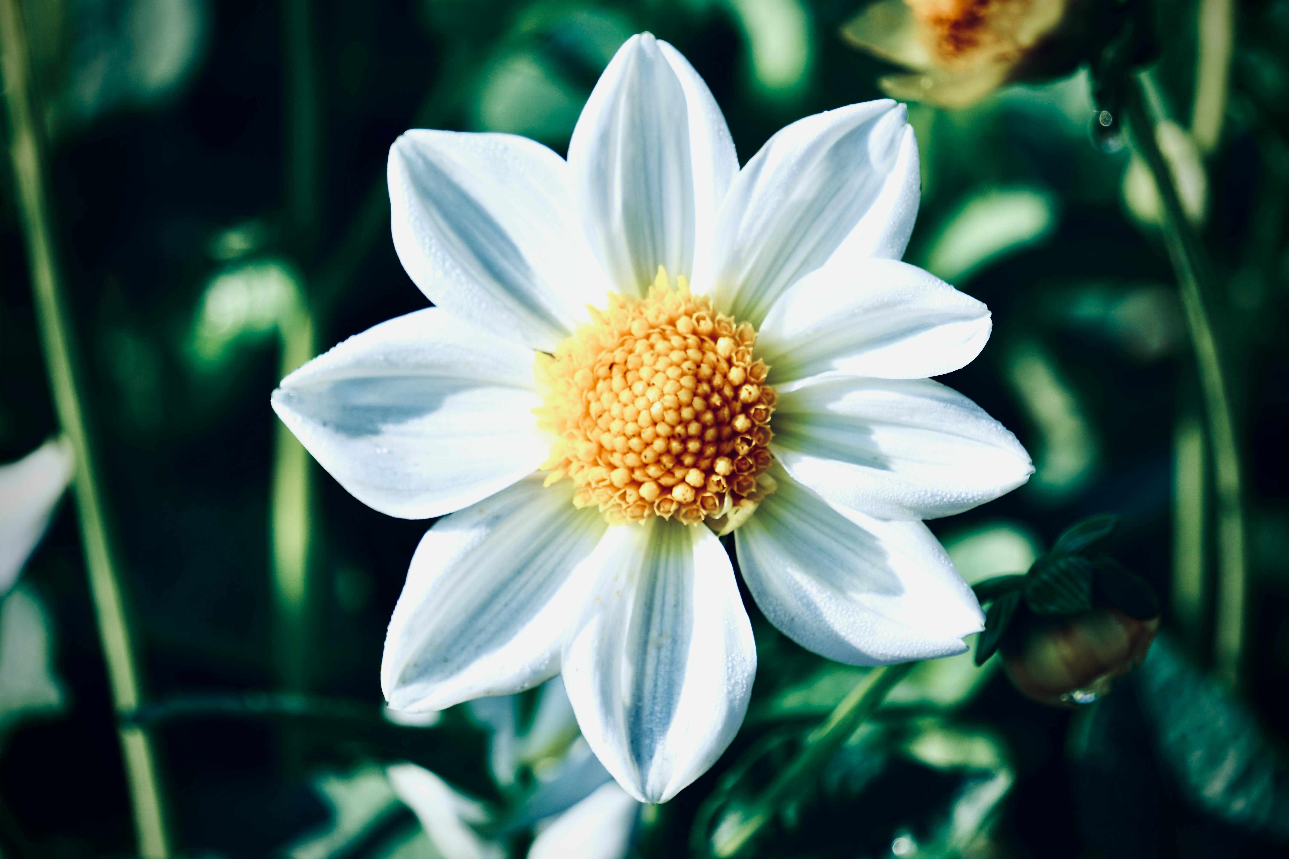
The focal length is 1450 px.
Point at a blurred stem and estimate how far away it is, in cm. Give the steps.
Pixel: (1212, 390)
Endpoints: (1134, 76), (1237, 684)
Apparent span = √((1237 - 1134)² + (684 - 76)²) = 617 px
Real span ≈ 7.3 cm
Distance from the camera = focal length × real span / apparent span = 1450 × 7.3 / 617 = 17.2 cm
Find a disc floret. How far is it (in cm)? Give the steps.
Pixel: (660, 408)
Endpoints: (593, 308), (732, 522)
Apparent span = √((732 - 593)² + (522 - 308)²) = 255 px
Real span ≈ 2.7 cm
Distance from the camera = focal length × real span / apparent span = 1450 × 2.7 / 255 = 15.4 cm
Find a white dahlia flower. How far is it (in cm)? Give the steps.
Pixel: (660, 415)
Endpoints: (433, 708), (851, 106)
Apparent span = √((851 - 433)² + (708 - 106)²) = 733 px
Real span ≈ 7.6 cm
Distance from the camera = focal length × real span / apparent span = 1450 × 7.6 / 733 = 15.0 cm
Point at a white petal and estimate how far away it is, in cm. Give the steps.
Pixel: (660, 658)
Endpoints: (652, 800), (668, 522)
Apparent span = √((668 - 652)² + (800 - 522)²) = 278 px
Real span ≈ 2.8 cm
Distance from the camera = focal length × real span / apparent span = 1450 × 2.8 / 278 = 14.6 cm
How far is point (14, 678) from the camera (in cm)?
20.6
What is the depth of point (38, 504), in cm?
18.2
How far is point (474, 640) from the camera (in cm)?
14.8
